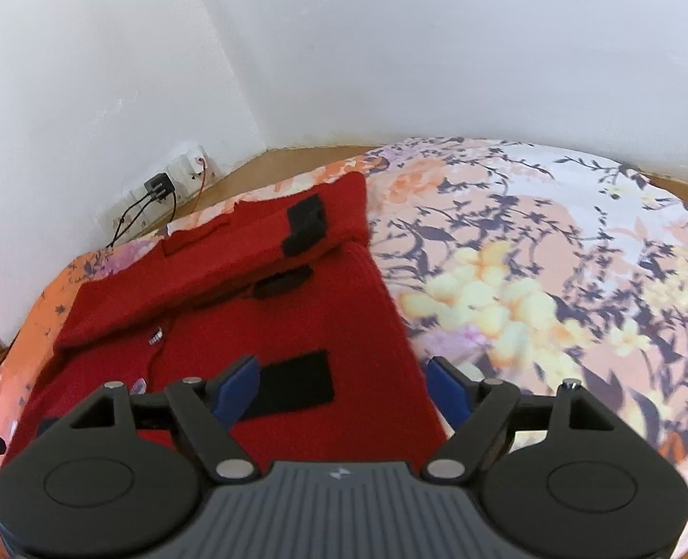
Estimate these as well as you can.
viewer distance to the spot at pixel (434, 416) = 169 millimetres
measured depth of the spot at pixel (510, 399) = 83 millimetres
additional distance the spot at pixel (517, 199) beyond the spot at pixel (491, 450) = 257 millimetres
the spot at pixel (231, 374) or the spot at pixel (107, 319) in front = The spot at pixel (231, 374)
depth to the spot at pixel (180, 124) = 646 millimetres
